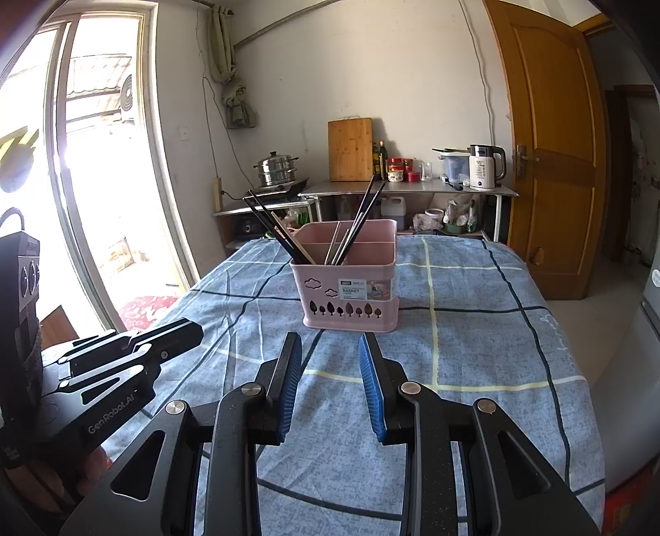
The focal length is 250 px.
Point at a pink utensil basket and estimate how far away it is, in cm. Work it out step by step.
Location: (351, 296)
Opposite edges: (295, 278), (394, 275)
Apparent size = sqrt((394 - 295)^2 + (278 - 275)^2) = 99 px
True size ≈ 14.0 cm
Distance from the camera = focal length * true size / apparent size = 250 * 14.0 / 99 = 35.4 cm
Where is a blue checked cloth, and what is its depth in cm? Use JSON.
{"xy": [475, 332], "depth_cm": 31.9}
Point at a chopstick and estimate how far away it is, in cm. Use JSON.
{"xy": [356, 229], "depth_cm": 30.7}
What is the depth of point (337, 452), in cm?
21.0
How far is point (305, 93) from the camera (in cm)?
146.0
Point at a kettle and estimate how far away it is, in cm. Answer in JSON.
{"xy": [482, 155], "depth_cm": 98.5}
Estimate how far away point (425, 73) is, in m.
1.161
